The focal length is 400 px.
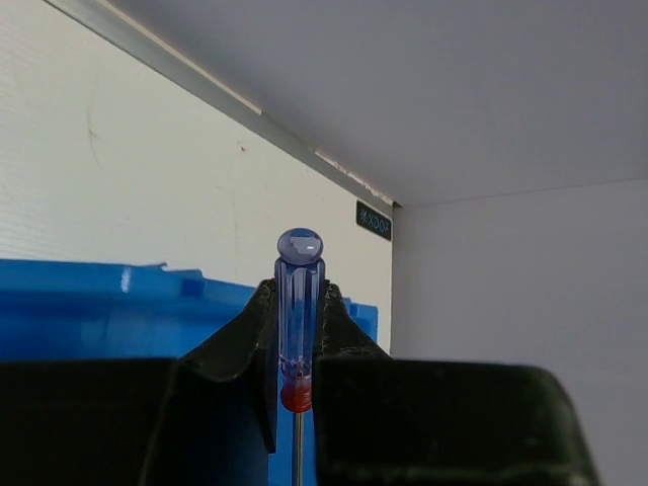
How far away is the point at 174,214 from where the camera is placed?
29.0 cm

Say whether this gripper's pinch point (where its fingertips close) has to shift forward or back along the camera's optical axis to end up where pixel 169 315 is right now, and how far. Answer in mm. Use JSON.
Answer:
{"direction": "forward", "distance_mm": 126}

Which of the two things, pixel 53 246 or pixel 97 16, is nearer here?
pixel 53 246

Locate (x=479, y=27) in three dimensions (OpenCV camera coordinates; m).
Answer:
(0.119, -0.159, 0.286)

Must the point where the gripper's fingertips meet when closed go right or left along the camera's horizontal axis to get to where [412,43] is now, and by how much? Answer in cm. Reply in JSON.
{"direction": "right", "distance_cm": 8.0}

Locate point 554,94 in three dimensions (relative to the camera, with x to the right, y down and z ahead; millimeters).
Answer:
(217, -138, 358)

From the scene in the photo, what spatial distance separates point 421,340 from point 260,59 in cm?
46.5

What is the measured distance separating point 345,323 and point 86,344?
19.7cm

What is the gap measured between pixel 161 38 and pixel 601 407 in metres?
0.61

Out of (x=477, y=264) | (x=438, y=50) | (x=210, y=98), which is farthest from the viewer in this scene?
(x=477, y=264)

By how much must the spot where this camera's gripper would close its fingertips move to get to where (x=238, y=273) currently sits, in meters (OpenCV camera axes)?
(-0.061, 0.006, 0.189)

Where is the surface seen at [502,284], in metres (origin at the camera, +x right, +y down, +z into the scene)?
(0.269, 0.053, 0.570)

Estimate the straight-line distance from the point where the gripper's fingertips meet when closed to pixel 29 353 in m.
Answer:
0.16

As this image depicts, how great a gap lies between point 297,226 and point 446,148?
8.06 inches

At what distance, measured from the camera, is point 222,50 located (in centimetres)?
32.2

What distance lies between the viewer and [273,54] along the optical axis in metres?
0.33

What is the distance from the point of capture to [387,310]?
585 mm

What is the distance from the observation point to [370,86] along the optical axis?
1.183 feet

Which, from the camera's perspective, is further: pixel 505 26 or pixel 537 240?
pixel 537 240

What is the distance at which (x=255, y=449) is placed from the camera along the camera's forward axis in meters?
0.07

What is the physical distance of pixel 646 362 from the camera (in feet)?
1.53

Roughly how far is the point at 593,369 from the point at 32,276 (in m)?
0.59

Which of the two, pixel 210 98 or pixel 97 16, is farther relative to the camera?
pixel 210 98

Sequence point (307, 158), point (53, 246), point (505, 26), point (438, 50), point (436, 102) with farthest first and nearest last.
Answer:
point (307, 158), point (436, 102), point (438, 50), point (505, 26), point (53, 246)

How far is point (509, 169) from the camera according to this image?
51.0 centimetres

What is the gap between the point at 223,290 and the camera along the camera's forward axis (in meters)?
0.18

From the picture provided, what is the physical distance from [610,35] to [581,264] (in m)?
0.32
